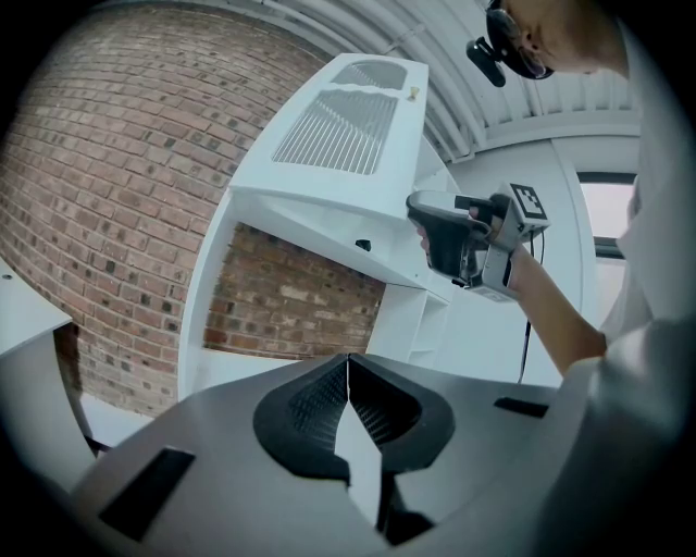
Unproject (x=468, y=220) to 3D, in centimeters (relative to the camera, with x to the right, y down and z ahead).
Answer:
(14.5, -6.6, 16.5)

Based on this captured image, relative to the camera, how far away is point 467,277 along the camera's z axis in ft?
0.655

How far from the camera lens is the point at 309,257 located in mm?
662

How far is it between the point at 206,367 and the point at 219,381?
2.46 inches

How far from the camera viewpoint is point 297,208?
545mm

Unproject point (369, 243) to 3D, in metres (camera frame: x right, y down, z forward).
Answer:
(0.086, -0.126, 0.629)

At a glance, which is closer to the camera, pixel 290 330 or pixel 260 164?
pixel 260 164

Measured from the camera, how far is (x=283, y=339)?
630 mm

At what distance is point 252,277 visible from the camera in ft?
1.785

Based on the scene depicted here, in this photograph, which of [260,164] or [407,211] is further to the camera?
[260,164]

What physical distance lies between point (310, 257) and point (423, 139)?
73.6 cm

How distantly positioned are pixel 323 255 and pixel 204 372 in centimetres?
58.5

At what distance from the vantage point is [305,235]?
41.2 centimetres

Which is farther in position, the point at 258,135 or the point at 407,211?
the point at 258,135

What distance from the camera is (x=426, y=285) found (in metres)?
0.632

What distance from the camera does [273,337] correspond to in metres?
0.607

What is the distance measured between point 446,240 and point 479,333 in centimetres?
107.9

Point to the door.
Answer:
[349,131]
